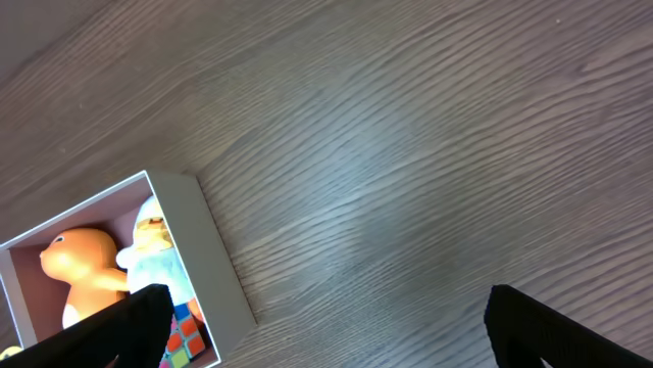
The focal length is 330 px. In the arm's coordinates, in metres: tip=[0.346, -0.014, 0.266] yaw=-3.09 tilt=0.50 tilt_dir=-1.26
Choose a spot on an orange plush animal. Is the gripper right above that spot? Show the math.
Orange plush animal: pixel (78, 259)
Going straight down, the gripper lands at: (358, 227)
Offset right in the picture ≈ -0.304 m
Offset up in the picture ≈ -0.037 m
Picture right, in the arm's axes = (cos(yaw), sin(yaw)) = (cos(-3.09), sin(-3.09)) = (-0.999, -0.052)
Picture up, in the arm's axes = (-sin(yaw), cos(yaw)) = (0.052, -0.999)
Move = offset right * picture right + offset up * picture up = -0.304 * (-0.999, -0.052) + (-0.037) * (0.052, -0.999) = (0.302, 0.053) m
Goal = tip + move = (0.346, -0.014) + (0.302, 0.053) = (0.648, 0.039) m
Length of the move = sqrt(0.302^2 + 0.053^2) = 0.307 m
Lined up (within 0.02 m)? 0.307 >= 0.02, so no
